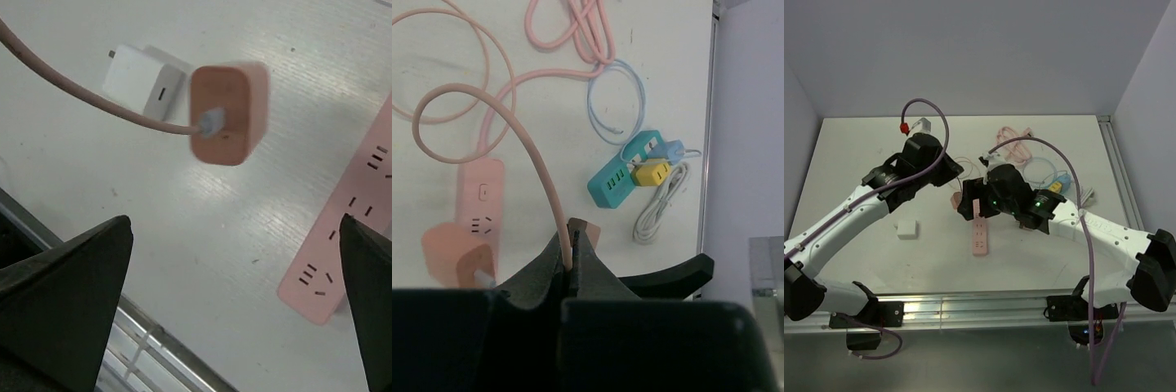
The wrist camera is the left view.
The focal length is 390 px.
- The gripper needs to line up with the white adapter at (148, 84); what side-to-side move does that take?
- 3.3 in left
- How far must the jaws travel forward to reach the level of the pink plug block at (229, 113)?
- 1.7 in
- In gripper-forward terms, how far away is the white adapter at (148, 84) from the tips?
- 7.9 in
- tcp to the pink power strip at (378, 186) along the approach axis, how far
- 3.4 in
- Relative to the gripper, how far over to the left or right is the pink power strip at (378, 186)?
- 3.7 in right
